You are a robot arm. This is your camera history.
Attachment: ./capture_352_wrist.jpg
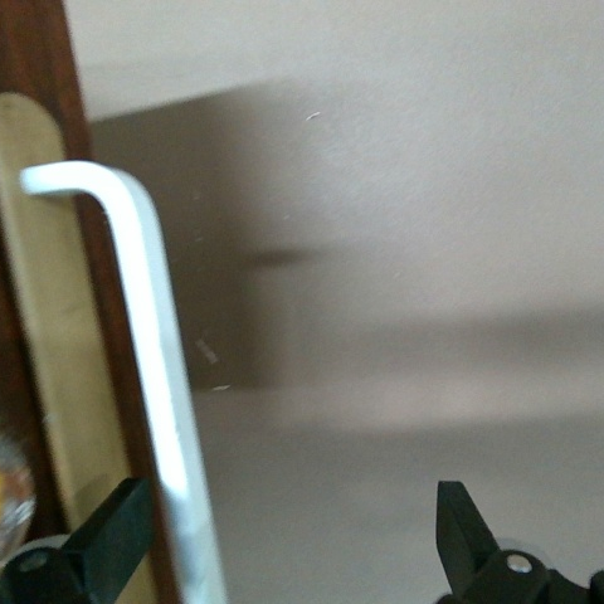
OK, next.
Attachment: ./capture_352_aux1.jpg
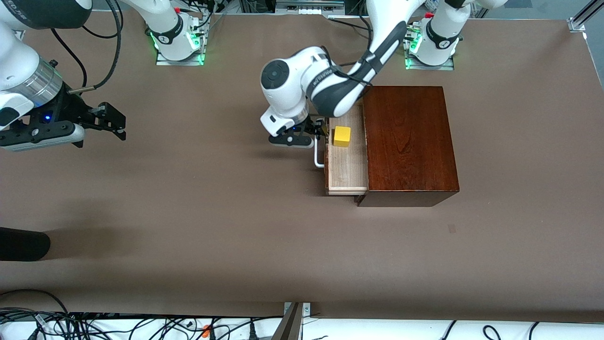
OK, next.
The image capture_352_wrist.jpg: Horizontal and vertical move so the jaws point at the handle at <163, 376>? left: 1.4 inches, then up: 1.8 inches
